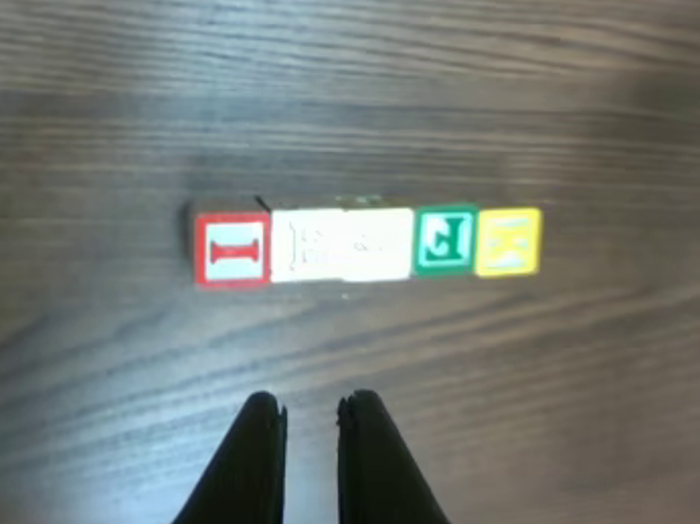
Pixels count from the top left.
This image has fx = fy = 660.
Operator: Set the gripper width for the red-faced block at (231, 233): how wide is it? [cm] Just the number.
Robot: 2.9
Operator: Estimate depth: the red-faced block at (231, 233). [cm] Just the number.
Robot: 25.6
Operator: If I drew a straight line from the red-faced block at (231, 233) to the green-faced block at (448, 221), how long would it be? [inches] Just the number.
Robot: 3.6
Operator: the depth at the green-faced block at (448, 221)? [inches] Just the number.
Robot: 10.9
